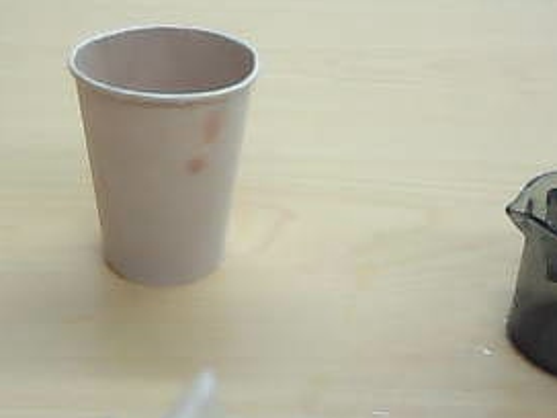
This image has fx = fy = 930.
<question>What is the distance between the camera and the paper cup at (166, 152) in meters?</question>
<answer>About 0.353 m.</answer>
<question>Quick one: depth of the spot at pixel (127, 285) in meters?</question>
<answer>About 0.393 m.</answer>
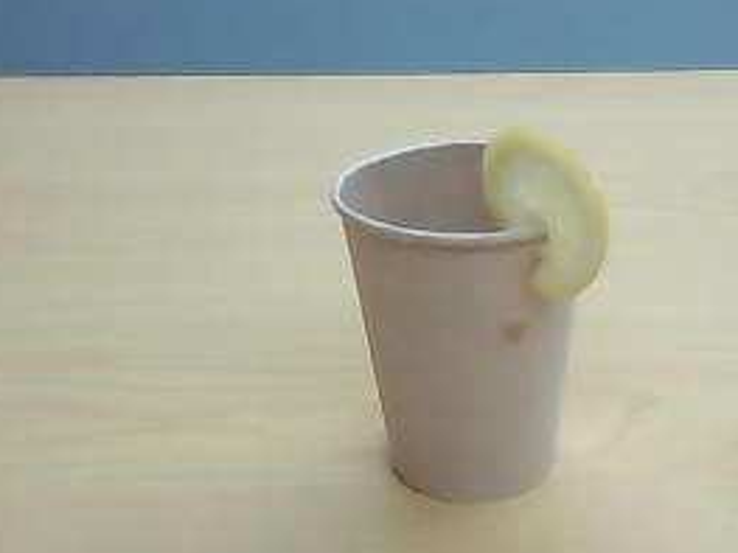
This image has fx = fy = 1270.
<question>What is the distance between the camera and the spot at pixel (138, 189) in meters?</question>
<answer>About 0.632 m.</answer>
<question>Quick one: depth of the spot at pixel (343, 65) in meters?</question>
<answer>About 0.790 m.</answer>
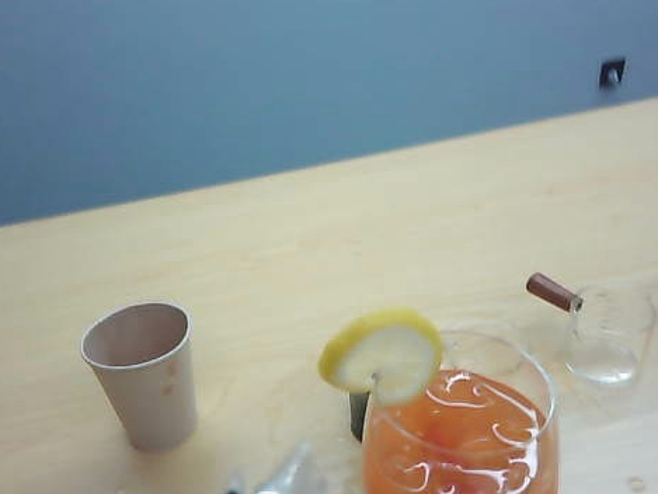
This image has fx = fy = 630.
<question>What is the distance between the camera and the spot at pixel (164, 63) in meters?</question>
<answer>About 1.625 m.</answer>
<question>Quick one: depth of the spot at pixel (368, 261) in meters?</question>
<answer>About 0.675 m.</answer>
